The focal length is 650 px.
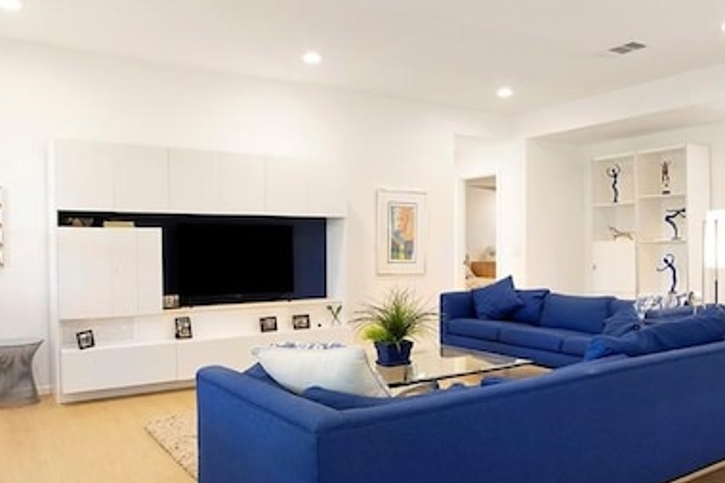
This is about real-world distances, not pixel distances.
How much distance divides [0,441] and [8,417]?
24.0 inches

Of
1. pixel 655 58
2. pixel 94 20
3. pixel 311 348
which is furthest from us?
pixel 655 58

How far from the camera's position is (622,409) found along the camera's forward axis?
95.0 inches

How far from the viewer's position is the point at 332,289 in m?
6.46

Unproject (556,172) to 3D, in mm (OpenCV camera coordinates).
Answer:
(2435, -859, 8119)

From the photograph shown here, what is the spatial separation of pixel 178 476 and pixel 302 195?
3.22 m

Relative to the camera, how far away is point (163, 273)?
5.50 metres

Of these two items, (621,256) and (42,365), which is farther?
(621,256)

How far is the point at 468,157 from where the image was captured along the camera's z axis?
9113 millimetres

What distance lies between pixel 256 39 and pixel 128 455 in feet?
10.4

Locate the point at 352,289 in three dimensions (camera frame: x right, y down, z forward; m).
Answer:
(-0.10, 0.49, 6.59)

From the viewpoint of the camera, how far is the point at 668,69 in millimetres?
6036

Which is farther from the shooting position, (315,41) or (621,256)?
(621,256)

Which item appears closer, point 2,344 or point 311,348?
point 311,348

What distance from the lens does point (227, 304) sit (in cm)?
583

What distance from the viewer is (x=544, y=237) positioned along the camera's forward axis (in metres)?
7.92

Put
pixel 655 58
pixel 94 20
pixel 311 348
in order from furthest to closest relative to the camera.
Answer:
1. pixel 655 58
2. pixel 94 20
3. pixel 311 348

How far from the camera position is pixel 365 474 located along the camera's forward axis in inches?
68.9

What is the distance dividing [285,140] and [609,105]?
11.3ft

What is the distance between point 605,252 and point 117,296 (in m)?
5.65

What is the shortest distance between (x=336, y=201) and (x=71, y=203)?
238 cm

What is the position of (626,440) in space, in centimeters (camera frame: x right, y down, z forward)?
(100, 75, 243)

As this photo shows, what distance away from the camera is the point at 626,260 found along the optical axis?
7.62 m
